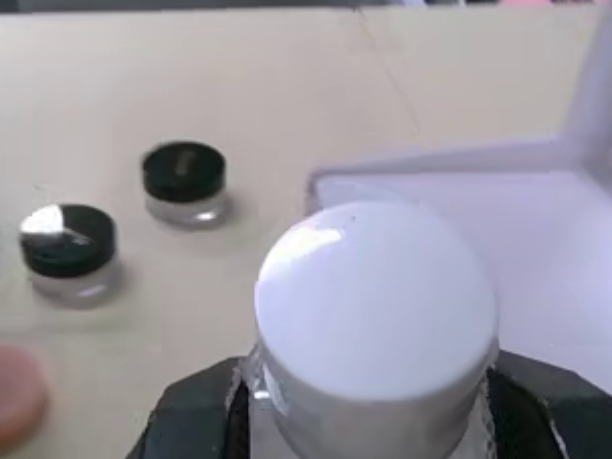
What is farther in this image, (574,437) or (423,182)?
(423,182)

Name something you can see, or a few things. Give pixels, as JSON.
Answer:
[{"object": "clear bottle", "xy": [368, 415]}]

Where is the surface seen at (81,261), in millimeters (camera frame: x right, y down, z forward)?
(-118, 17, 420)

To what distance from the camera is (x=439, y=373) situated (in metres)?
0.069

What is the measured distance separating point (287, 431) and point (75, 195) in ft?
1.464

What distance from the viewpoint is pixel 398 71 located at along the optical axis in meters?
0.673

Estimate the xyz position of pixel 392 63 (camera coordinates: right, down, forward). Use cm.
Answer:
(7.3, -13.8, 68.2)

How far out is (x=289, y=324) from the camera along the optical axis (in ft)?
0.237

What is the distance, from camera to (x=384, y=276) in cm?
7.5

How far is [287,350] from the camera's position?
0.231ft

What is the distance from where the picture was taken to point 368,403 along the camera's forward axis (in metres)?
0.068

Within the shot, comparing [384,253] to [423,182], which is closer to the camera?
[384,253]

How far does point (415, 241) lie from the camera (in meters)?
0.078

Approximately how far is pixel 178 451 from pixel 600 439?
0.128 feet

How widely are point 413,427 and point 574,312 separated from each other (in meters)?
0.212

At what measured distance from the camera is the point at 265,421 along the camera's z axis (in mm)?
84
